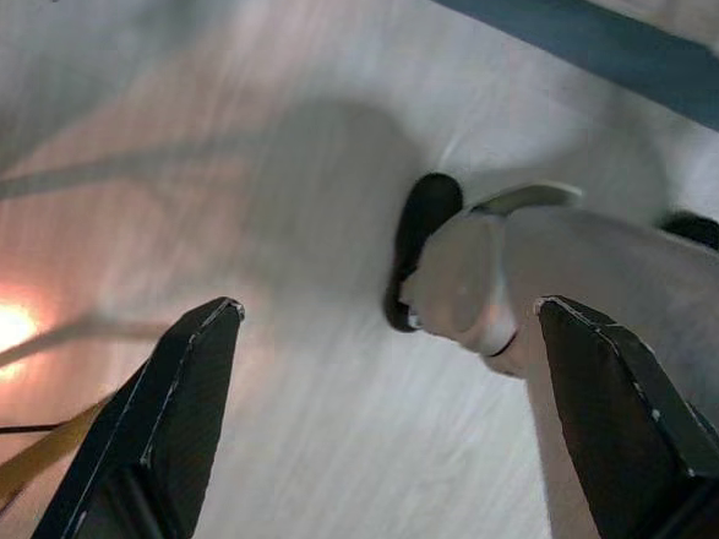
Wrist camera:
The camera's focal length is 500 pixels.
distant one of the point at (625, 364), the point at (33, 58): The point at (33, 58)
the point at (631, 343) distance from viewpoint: 0.085 meters
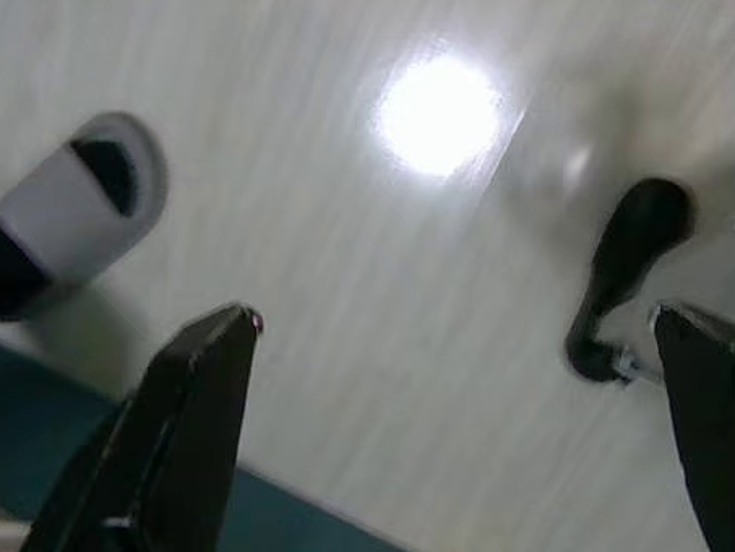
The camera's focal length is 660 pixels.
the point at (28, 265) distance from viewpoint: 0.599 meters
